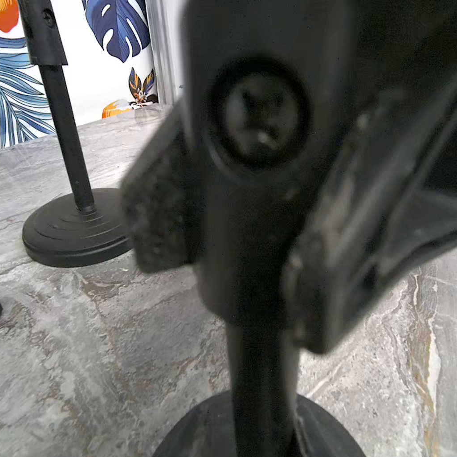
side-to-side offset of the thin black pole @ (54, 82) from fingertips
a) 15.2 centimeters to the left
b) 15.2 centimeters to the right
=> a)
What distance separates the thin black pole @ (54, 82) from the camera?
a) 23.1 centimeters
b) 11.3 centimeters
=> a)
